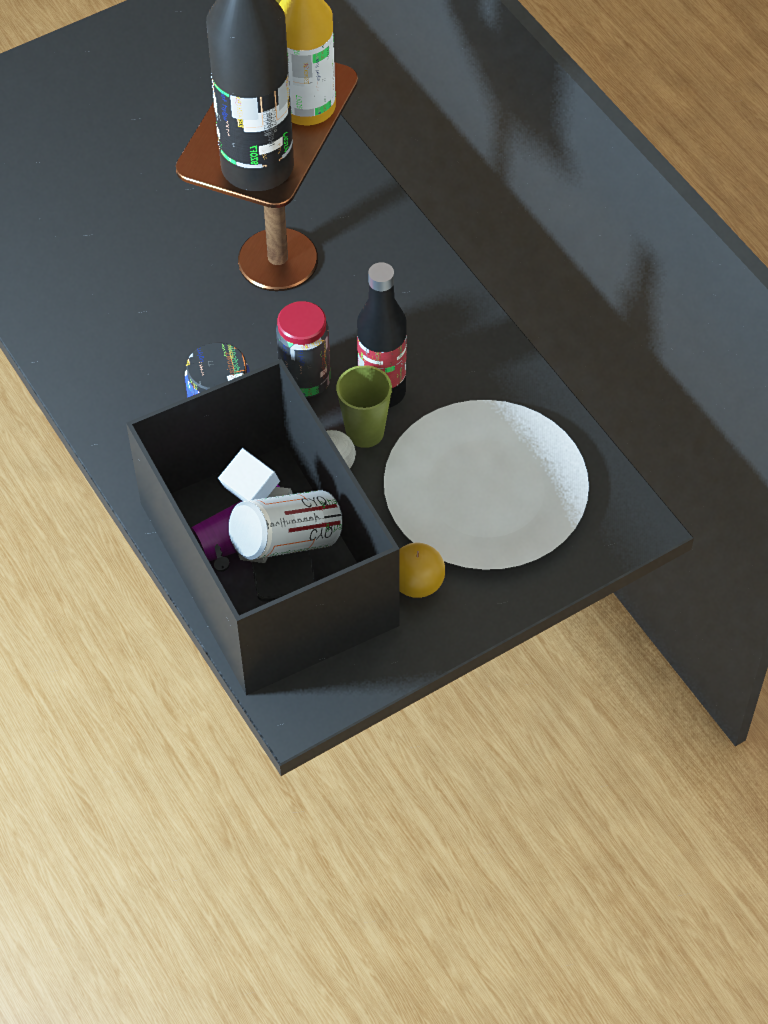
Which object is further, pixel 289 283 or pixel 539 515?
pixel 289 283

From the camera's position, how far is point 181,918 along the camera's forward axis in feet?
10.036

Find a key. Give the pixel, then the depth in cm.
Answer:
[221, 560], 248.0 cm

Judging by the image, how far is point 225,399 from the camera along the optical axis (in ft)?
8.197

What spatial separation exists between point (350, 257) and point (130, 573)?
31.81 inches

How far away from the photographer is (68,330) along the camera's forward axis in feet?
8.987

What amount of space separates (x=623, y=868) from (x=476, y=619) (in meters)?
0.758

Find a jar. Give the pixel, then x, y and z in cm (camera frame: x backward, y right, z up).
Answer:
[305,346], at (-258.8, -9.6, 20.2)

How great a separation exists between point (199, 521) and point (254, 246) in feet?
1.427

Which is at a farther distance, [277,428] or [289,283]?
[289,283]

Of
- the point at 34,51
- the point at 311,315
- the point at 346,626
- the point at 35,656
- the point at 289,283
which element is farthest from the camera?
the point at 35,656

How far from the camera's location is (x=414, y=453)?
2615 millimetres

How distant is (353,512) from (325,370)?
0.264m

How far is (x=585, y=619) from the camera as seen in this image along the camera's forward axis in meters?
3.330

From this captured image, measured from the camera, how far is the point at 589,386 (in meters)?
3.070

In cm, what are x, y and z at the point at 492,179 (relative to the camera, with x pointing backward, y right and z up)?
(-303.7, 15.6, 47.7)

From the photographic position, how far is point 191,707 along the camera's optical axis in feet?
10.656

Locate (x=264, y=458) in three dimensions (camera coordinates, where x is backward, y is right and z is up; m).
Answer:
(-2.623, -0.148, 0.066)

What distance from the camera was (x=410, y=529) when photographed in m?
2.550
